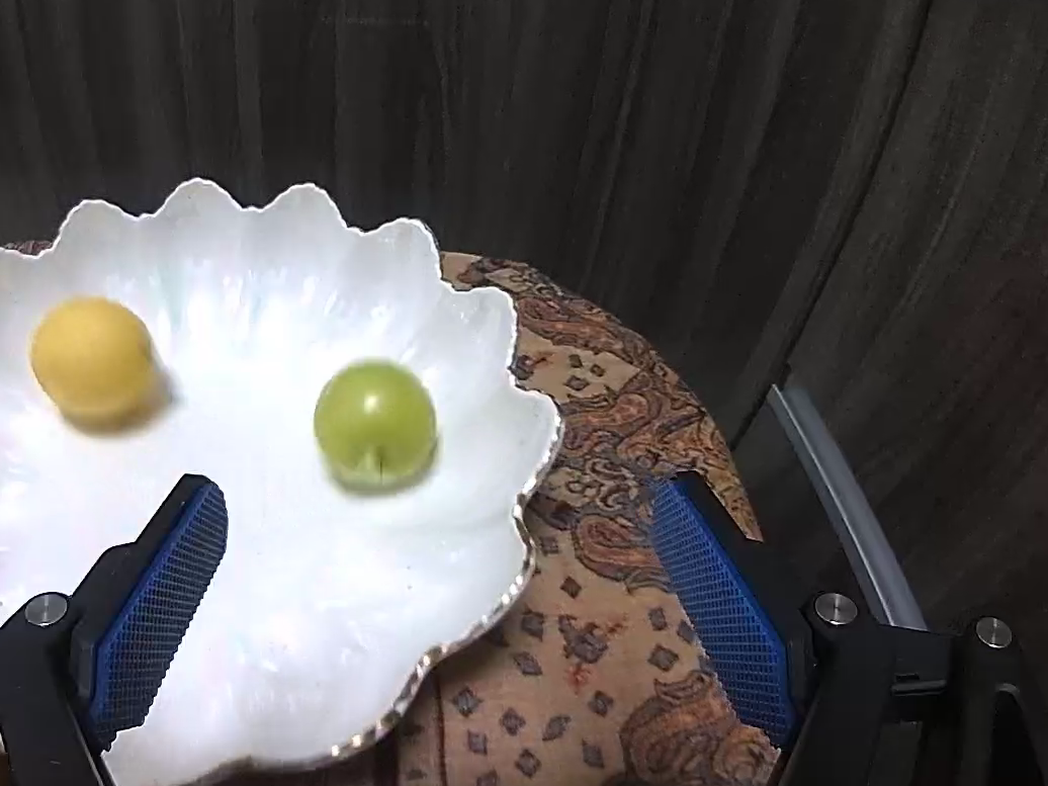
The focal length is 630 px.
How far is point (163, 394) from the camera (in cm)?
28.3
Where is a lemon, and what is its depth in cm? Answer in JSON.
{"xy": [91, 361], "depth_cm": 23.8}
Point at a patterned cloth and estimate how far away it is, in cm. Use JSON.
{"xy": [612, 705], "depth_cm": 18.9}
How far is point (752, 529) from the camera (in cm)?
25.5
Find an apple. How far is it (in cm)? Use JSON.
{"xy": [374, 427], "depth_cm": 22.8}
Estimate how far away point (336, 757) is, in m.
0.119
